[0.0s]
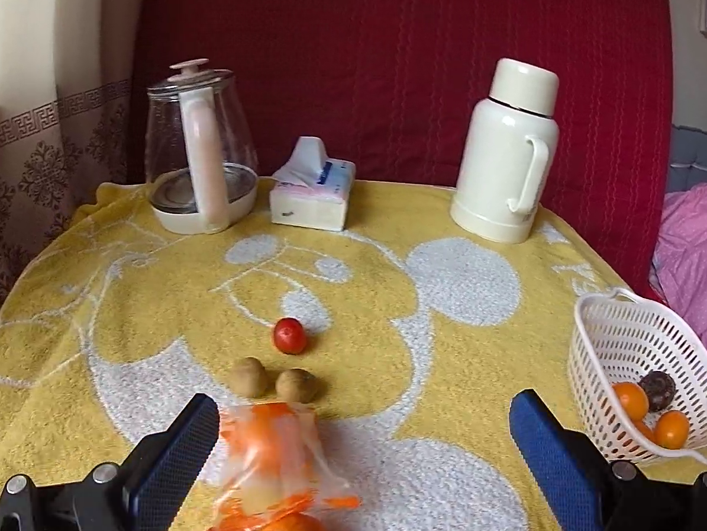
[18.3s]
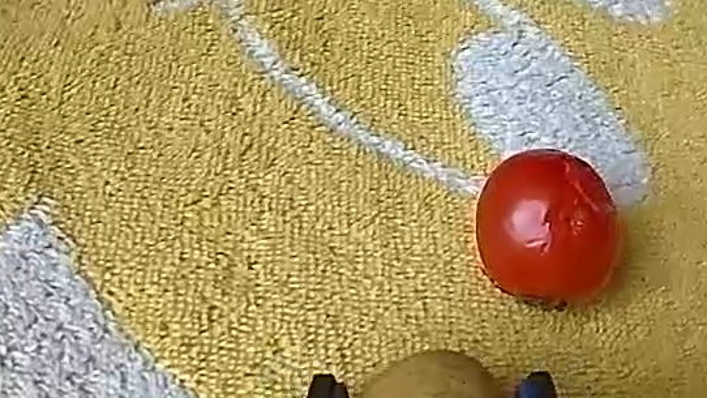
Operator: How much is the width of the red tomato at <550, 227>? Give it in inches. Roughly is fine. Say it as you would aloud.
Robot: One inch.
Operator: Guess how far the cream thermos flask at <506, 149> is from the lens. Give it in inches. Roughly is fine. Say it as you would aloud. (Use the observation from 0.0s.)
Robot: Sixteen inches.
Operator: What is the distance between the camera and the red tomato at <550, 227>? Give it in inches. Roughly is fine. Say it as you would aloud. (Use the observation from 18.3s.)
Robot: Six inches.
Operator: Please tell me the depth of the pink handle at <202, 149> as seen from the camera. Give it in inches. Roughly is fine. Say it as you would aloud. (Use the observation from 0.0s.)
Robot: Twelve inches.
